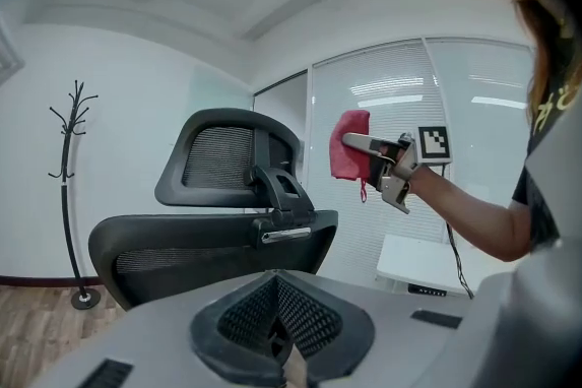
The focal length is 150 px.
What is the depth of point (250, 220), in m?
0.20
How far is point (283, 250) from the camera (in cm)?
31.0
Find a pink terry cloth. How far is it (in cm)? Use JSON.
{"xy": [349, 164], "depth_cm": 27.7}
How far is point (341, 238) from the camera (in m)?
1.16
